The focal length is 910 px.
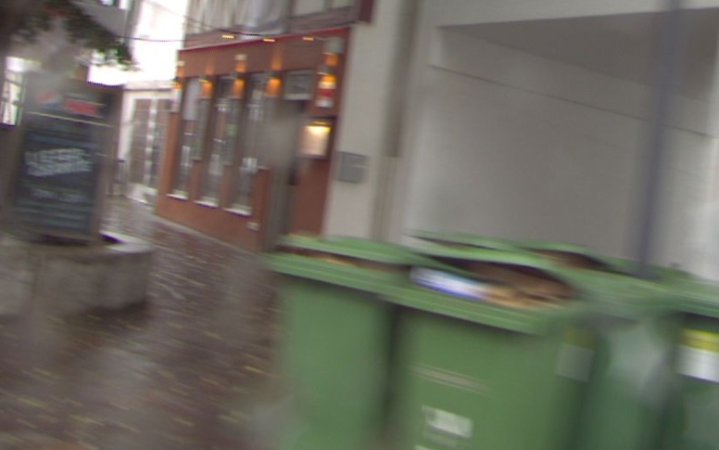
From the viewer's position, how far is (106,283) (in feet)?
24.1

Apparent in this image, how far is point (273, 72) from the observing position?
1281 centimetres

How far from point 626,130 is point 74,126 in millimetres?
7563

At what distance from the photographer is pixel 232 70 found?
14.4 meters

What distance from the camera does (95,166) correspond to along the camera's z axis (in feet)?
26.3

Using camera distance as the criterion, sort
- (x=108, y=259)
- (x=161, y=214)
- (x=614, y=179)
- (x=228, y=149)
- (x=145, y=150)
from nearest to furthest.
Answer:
(x=108, y=259) → (x=614, y=179) → (x=228, y=149) → (x=161, y=214) → (x=145, y=150)

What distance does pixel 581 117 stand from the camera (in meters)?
12.0

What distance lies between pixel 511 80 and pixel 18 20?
5.72 m

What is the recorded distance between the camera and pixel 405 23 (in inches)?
448

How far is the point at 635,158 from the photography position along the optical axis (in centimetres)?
1257

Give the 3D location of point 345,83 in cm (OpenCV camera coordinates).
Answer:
(-15, -165, 1109)

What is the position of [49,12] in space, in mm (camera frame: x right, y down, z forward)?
(-2804, -1885, 8767)

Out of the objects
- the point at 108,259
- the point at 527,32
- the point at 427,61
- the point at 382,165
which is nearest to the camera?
the point at 108,259

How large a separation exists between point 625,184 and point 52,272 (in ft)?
26.8

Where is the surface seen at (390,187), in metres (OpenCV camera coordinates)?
(0.41, -0.45, 11.37)

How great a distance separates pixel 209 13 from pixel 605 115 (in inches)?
274

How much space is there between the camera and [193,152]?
15665mm

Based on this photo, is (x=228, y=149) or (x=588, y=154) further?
(x=228, y=149)

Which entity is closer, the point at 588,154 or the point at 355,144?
the point at 355,144

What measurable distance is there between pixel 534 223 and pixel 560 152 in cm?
98

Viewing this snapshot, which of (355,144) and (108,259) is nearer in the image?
(108,259)

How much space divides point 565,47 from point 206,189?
6.78 meters

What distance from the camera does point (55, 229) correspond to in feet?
25.8
